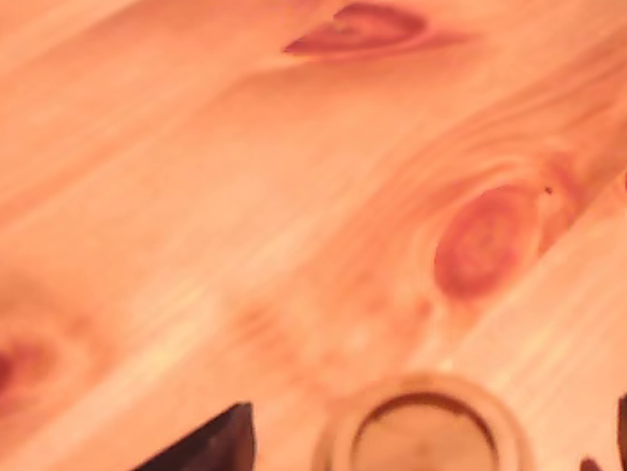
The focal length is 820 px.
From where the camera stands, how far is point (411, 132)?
7.52 inches

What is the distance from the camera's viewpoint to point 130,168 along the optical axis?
0.621ft

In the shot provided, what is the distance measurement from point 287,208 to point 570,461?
78 millimetres

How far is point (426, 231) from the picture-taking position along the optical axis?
0.172 m

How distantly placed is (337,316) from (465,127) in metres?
0.061

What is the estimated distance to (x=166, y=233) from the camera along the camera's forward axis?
17.7 centimetres

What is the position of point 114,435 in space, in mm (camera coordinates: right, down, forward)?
(-35, 35, 148)

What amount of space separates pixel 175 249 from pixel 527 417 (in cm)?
7.9

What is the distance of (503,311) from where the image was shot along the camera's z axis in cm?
15.8

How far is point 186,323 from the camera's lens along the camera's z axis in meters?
0.162

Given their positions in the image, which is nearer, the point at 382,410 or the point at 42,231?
the point at 382,410

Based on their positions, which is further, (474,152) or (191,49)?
(191,49)

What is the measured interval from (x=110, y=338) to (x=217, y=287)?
22mm

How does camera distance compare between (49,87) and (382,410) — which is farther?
(49,87)

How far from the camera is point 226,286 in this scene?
0.167 m

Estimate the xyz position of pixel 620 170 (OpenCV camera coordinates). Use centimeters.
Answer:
(6.9, -1.5, 17.9)

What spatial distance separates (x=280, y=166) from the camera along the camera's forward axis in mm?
187
